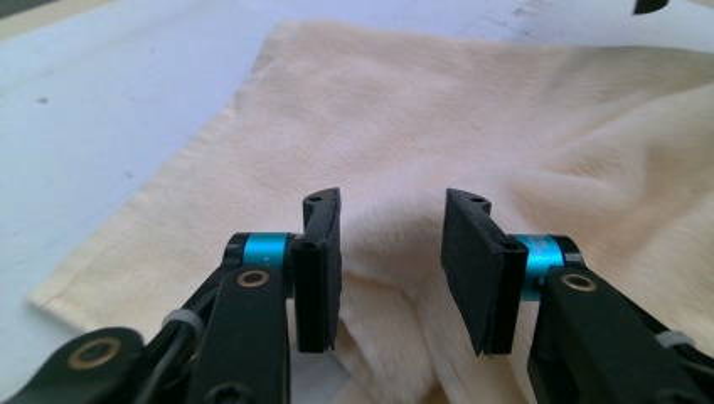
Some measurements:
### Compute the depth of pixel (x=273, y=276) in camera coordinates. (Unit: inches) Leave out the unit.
2.8

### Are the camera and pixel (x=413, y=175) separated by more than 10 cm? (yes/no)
yes

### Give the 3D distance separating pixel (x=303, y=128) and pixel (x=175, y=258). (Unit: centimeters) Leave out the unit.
11.3

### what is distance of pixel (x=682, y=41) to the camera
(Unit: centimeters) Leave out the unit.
35.6

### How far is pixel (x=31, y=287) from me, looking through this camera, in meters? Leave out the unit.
0.171

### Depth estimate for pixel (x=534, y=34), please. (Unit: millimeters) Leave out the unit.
342

